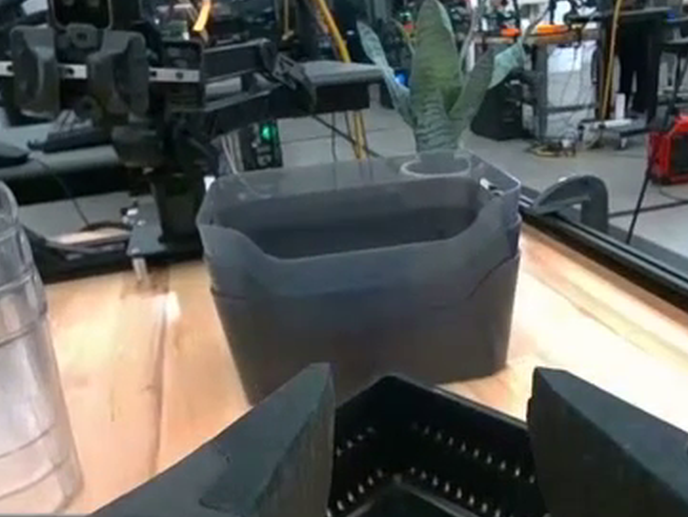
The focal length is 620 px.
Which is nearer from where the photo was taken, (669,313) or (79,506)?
(79,506)

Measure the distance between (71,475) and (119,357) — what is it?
5.94 inches

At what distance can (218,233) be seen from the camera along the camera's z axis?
35.7 centimetres

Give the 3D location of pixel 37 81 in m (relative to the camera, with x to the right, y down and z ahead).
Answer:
(-0.212, -0.123, 0.444)

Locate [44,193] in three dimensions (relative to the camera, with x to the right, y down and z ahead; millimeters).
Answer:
(-422, -91, 899)

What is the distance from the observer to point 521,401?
14.64 inches

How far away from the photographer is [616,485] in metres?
0.073

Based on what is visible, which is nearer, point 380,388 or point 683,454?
point 683,454

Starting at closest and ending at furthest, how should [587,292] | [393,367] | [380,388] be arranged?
[380,388], [393,367], [587,292]

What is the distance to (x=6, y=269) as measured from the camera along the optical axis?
296 millimetres

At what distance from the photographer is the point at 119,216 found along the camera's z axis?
808 mm

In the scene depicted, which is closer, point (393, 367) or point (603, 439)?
point (603, 439)

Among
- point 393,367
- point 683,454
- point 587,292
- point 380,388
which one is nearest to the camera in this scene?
point 683,454

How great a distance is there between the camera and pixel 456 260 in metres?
0.365

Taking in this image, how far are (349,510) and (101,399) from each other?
0.217 metres

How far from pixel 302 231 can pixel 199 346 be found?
0.396 feet

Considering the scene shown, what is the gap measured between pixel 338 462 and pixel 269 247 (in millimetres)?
235

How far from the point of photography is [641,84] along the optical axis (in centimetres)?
375.6

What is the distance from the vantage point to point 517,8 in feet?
12.225

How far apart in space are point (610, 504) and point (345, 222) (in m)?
0.422

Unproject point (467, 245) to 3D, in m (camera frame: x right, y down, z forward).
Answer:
(0.074, -0.008, 0.364)

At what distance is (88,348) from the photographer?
0.504 meters

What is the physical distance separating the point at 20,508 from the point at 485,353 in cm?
27.6
